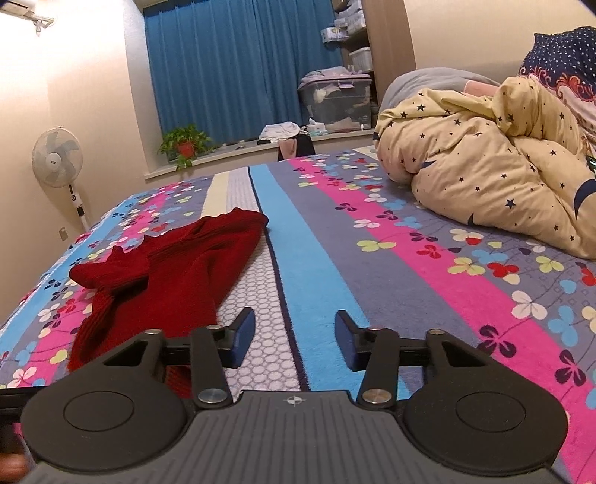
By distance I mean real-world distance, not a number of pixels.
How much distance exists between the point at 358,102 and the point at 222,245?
1934mm

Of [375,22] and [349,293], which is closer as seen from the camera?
[349,293]

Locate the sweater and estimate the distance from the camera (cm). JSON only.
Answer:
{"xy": [168, 272], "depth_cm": 49.7}

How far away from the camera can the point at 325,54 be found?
225.2 centimetres

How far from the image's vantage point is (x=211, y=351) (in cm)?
7.8

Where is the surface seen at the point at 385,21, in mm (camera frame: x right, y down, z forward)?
(726, -1833, 1588)

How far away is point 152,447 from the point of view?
0.04 metres

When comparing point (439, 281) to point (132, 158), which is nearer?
point (439, 281)

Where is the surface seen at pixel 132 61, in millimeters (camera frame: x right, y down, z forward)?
(-1277, -1476, 1544)

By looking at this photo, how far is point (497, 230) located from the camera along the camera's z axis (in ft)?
1.74

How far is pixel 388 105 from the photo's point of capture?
91.5 cm

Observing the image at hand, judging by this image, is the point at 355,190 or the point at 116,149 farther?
the point at 116,149

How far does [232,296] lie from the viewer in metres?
0.46

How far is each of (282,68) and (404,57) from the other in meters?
1.11

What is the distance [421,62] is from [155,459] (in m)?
2.52

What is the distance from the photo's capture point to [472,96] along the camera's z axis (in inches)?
21.43

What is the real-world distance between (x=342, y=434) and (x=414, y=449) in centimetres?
1.5

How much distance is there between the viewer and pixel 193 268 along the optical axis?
47.0 cm
